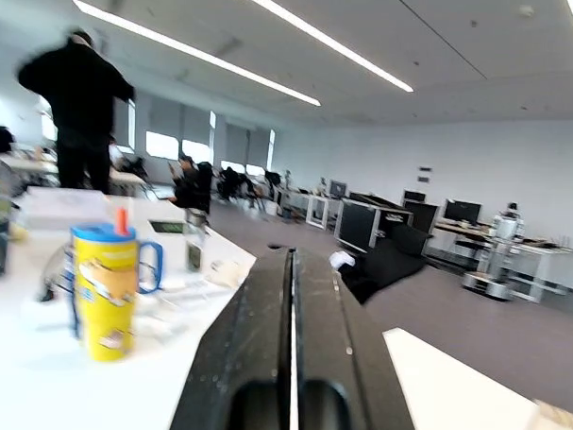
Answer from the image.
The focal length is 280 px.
Operator: what is distance of point (x=270, y=316) to the camera
A rough figure will do.
Robot: 6 cm
Operator: What distance is point (x=333, y=299) from the camera at? A rough figure will do.
Robot: 7 cm
Operator: What's the depth of point (x=341, y=312) in this frame? A rough figure will do.
Robot: 6 cm
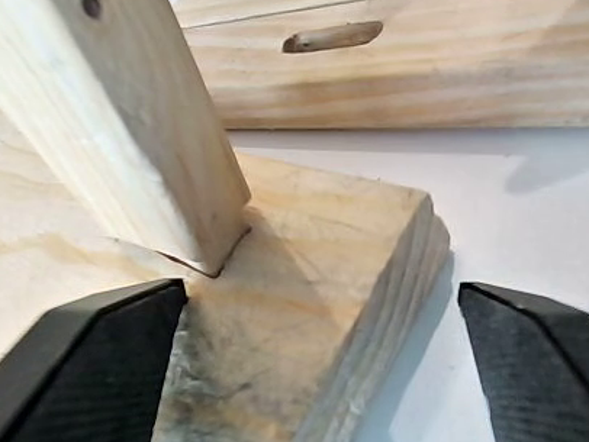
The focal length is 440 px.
Operator: what is distance of point (x=382, y=70) to the camera
A rough figure will do.
Robot: 15 cm
Operator: What distance is point (x=585, y=107) from the camera at? A rough figure will do.
Robot: 13 cm
Operator: What's the depth of point (x=119, y=92) in this frame? A rough figure will do.
Robot: 8 cm
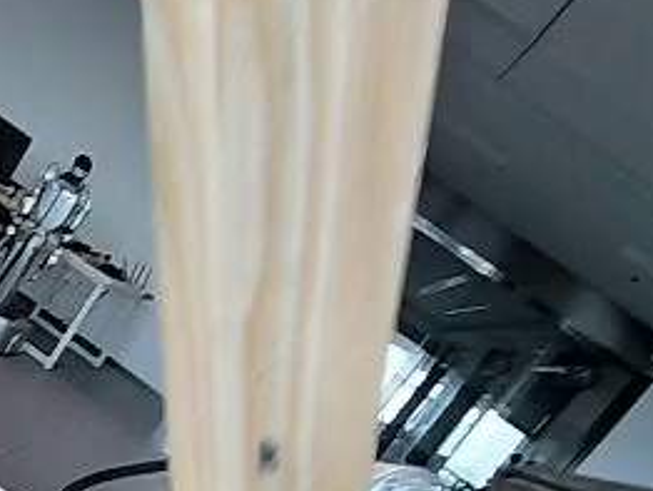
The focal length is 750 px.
Operator: what is distance of point (x=235, y=382) to the camera
A rough figure will do.
Robot: 11 cm
Operator: What distance is point (x=350, y=357) from the camera at? A rough figure will do.
Robot: 12 cm
Operator: What's the depth of point (x=337, y=28) in this frame? A rough figure will do.
Robot: 10 cm
